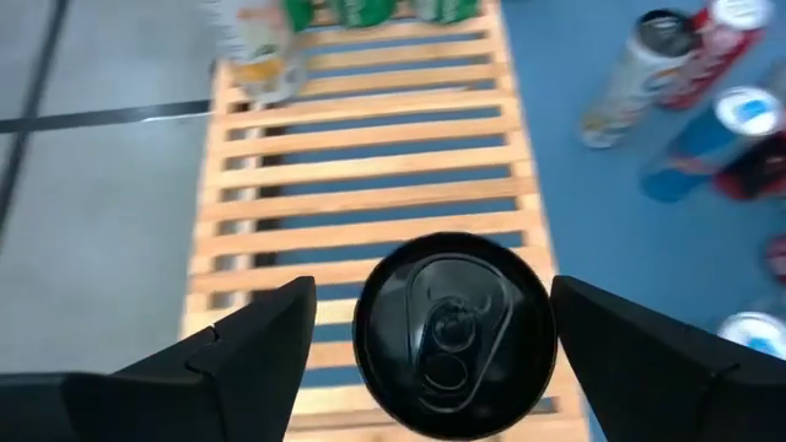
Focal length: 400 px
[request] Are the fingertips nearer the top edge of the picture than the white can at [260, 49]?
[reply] No.
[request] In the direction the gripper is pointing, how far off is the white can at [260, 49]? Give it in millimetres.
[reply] About 209 mm.
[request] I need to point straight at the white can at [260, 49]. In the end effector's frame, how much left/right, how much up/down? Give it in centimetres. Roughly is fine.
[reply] It's 11 cm left and 8 cm up in the gripper's frame.
